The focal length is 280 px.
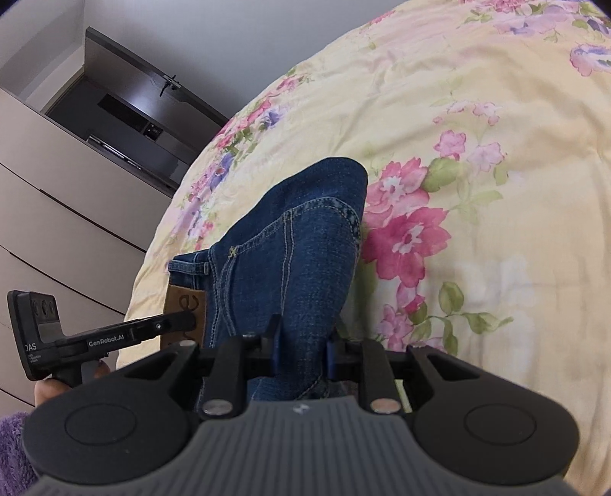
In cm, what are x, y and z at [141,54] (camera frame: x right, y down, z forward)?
(-138.3, -174.1, 170.7)

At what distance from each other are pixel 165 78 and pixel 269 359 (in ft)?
7.53

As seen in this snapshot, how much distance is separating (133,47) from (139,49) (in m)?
0.07

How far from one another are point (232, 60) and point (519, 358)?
89.56 inches

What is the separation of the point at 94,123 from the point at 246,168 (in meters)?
4.49

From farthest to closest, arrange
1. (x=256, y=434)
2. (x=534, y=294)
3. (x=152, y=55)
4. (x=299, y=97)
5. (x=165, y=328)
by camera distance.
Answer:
(x=152, y=55) → (x=299, y=97) → (x=165, y=328) → (x=534, y=294) → (x=256, y=434)

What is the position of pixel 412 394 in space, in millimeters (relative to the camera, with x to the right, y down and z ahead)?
(34, 43, 76)

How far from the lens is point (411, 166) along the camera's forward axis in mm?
240

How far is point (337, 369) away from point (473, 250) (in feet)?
0.45

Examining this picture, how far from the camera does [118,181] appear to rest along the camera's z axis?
155.1 centimetres

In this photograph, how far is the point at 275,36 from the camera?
143.0cm

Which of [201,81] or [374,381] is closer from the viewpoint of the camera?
[374,381]

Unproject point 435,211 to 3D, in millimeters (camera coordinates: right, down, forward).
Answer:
(104, -35, 205)

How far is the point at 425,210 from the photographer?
0.21 metres

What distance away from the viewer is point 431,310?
6.90 inches

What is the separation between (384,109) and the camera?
300 millimetres

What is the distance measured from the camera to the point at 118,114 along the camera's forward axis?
3.45m

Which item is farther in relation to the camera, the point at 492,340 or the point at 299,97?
the point at 299,97

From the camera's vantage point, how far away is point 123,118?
3.52 meters

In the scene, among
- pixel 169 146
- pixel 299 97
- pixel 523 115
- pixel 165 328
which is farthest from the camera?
pixel 169 146

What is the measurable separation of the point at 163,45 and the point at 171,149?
2789 mm

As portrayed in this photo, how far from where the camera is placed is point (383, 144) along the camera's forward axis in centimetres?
27.7
